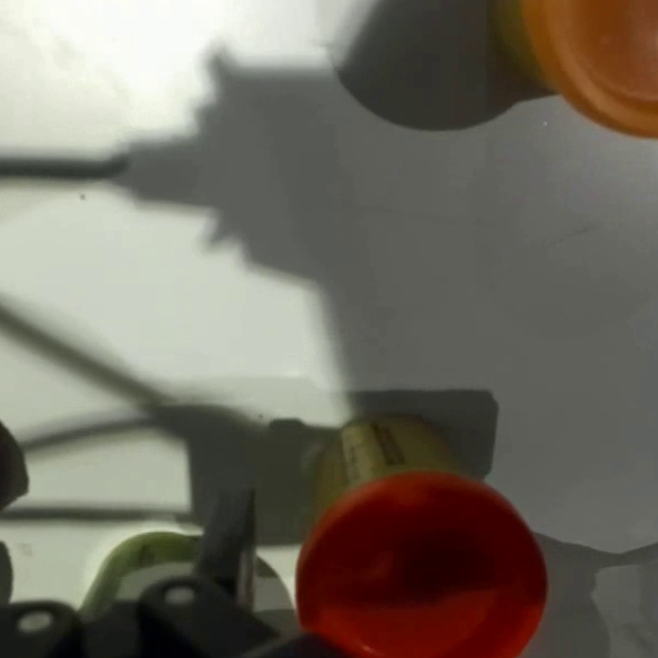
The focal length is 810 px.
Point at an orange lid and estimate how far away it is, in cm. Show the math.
Pixel: (422, 575)
Edge pixels: (326, 512), (527, 641)
Size in pixels = sqrt((527 - 326)^2 + (641 - 512)^2) = 239 px
Real size: about 5.0 cm
Depth = focal length * real size / size in pixels = 810 * 5.0 / 239 = 16.9 cm
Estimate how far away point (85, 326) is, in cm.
19.7
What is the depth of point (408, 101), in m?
0.18
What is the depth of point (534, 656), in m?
0.24
